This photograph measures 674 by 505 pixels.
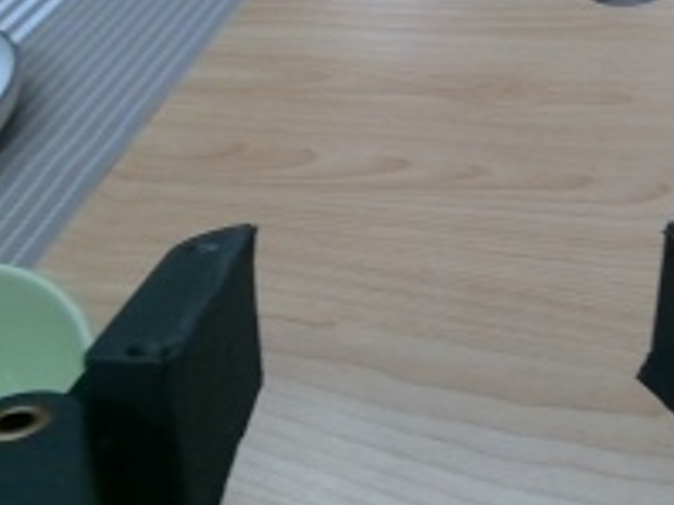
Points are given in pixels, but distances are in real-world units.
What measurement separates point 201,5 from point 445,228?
10.76 inches

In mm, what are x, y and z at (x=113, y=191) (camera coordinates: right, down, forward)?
(-113, -31, 386)

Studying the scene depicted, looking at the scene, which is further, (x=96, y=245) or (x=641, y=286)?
(x=96, y=245)

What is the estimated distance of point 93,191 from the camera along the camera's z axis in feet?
1.28

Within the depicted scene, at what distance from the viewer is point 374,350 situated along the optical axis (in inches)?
11.21

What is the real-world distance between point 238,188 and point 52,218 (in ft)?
0.32

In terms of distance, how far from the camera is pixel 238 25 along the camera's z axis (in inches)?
18.36

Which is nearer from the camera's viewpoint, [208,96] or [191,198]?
[191,198]

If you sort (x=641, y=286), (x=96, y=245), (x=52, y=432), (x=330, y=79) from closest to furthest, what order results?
(x=52, y=432), (x=641, y=286), (x=96, y=245), (x=330, y=79)

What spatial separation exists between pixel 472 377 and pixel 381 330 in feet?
0.14

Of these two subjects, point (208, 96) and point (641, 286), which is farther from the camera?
point (208, 96)

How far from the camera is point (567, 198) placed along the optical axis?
0.31 meters

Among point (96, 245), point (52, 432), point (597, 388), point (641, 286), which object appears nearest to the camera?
point (52, 432)

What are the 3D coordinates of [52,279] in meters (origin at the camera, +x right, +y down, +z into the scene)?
(-0.131, 0.012, 0.354)

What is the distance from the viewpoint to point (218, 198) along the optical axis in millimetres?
363

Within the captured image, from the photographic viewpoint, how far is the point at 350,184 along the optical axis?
1.140 ft

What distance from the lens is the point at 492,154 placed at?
33.9 centimetres

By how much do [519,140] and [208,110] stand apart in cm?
17.5

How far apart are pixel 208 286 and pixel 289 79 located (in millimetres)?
347

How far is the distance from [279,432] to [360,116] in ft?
0.57

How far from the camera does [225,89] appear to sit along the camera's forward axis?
0.42 metres

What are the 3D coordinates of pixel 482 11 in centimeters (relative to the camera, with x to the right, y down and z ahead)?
(8.5, -13.9, 41.6)

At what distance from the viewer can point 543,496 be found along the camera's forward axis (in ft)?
0.77
